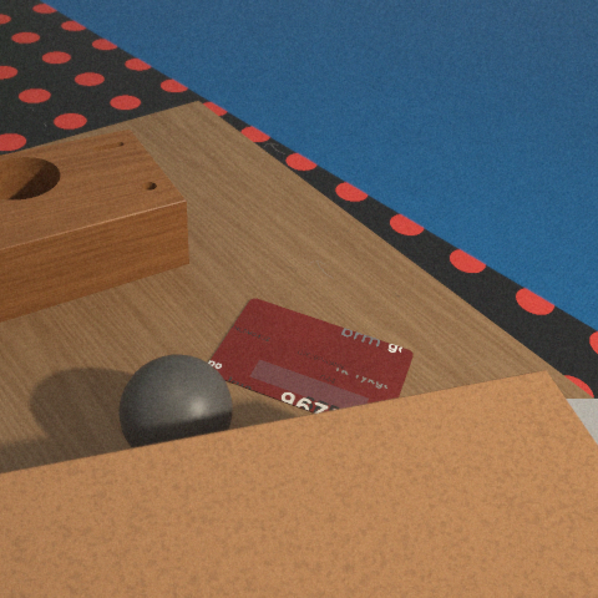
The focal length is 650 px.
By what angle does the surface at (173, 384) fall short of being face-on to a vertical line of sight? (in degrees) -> 10
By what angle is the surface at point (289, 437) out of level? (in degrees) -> 0
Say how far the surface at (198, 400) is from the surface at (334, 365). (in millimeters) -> 85
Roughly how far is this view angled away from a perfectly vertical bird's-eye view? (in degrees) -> 46
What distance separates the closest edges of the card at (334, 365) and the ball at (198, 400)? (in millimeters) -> 20
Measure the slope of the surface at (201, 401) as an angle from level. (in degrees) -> 39
